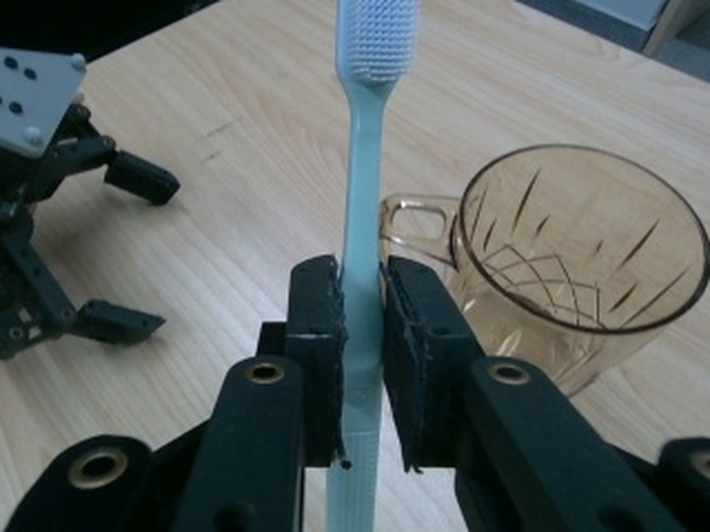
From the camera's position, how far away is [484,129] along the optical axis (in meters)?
0.34

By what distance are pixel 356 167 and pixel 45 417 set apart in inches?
8.34

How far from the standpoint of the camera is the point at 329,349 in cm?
7.8

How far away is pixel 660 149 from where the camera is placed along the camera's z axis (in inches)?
12.77

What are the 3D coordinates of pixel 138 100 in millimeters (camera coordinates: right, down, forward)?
(-165, -126, 353)

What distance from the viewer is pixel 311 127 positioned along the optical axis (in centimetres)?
33.4

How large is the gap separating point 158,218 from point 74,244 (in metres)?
0.05

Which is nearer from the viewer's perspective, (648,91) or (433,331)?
(433,331)

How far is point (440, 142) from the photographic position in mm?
328

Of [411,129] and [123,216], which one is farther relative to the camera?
[411,129]

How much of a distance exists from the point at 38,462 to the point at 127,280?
0.331 ft

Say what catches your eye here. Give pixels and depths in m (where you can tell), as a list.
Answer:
- toothbrush [364, 167]: 0.105 m
- amber glass cup [586, 260]

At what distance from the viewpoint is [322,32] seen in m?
0.40

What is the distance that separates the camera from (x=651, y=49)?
1369mm

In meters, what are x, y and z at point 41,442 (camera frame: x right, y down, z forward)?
(-0.148, 0.083, 0.214)

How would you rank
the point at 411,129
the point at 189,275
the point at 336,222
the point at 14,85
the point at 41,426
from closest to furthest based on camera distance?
the point at 14,85 → the point at 41,426 → the point at 189,275 → the point at 336,222 → the point at 411,129

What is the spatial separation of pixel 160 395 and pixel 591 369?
0.19 meters

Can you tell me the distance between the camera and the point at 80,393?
22.8cm
